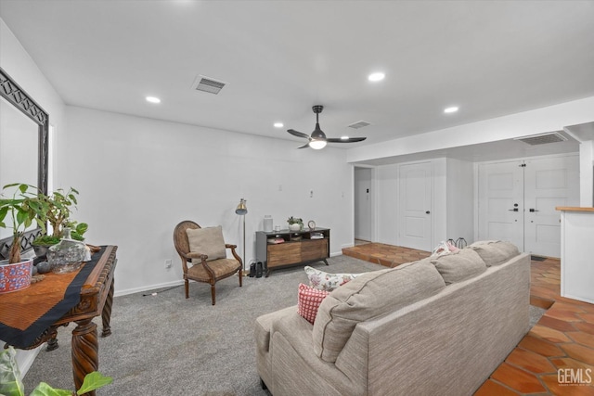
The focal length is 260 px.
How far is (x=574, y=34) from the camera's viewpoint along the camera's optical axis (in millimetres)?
1890

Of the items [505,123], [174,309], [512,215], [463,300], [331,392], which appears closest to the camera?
[331,392]

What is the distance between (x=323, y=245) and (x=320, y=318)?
147 inches

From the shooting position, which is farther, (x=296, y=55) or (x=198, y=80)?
(x=198, y=80)

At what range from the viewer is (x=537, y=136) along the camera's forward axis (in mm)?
3516

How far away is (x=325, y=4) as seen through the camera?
63.3 inches

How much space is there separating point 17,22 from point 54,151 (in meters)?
1.54

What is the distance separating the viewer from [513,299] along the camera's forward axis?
80.8 inches

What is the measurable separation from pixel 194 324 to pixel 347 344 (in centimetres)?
216

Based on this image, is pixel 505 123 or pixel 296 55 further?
pixel 505 123

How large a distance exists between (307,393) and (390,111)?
3341 millimetres

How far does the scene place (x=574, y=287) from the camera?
305 centimetres

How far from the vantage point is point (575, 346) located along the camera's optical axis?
2.14 meters

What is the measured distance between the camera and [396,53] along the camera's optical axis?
214cm

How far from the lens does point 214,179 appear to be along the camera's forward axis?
4.32 metres

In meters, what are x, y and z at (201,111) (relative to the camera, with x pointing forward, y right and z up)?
(3.53, -1.31, 1.19)

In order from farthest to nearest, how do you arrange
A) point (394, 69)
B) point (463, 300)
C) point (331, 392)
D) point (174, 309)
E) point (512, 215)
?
point (512, 215) → point (174, 309) → point (394, 69) → point (463, 300) → point (331, 392)

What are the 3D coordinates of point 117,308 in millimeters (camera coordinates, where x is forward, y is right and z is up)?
(3105, -2174, -1337)

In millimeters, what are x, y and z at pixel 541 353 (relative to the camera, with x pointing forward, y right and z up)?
(2029, 1934, -1233)

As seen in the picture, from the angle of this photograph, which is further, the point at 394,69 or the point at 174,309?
the point at 174,309

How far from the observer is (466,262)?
1.70 metres

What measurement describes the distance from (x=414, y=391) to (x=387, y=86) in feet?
8.71

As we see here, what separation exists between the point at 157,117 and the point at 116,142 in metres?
0.65
